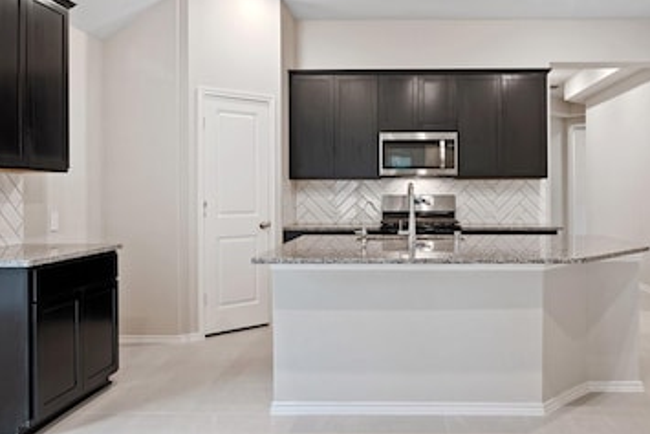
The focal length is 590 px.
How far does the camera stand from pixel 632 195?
665cm

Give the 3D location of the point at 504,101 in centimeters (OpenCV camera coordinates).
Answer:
(179, -115, 566)

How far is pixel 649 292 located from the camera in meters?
6.31

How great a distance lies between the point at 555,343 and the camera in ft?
10.5

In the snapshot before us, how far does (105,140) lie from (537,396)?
3.83 meters

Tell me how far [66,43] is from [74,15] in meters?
0.71

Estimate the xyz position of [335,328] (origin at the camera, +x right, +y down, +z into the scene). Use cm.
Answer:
(7, 60, 327)

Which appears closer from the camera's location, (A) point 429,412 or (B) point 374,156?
(A) point 429,412

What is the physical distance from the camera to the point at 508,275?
3.09m

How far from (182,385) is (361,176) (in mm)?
2728

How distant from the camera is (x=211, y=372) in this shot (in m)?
4.14

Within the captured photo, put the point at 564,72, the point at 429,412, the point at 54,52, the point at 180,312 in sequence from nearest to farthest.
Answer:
the point at 429,412 < the point at 54,52 < the point at 180,312 < the point at 564,72

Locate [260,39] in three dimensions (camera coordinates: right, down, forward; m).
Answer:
(-0.54, -1.56, 5.20)

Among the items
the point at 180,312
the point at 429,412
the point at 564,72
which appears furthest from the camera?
the point at 564,72

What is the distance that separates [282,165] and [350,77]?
115 cm

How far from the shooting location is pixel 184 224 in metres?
4.93

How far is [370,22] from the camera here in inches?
230

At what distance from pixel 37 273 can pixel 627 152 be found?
632 centimetres

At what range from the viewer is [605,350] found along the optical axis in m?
3.43

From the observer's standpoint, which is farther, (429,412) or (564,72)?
(564,72)

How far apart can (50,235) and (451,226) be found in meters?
3.40

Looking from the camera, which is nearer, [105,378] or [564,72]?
[105,378]

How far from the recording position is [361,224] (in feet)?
19.6
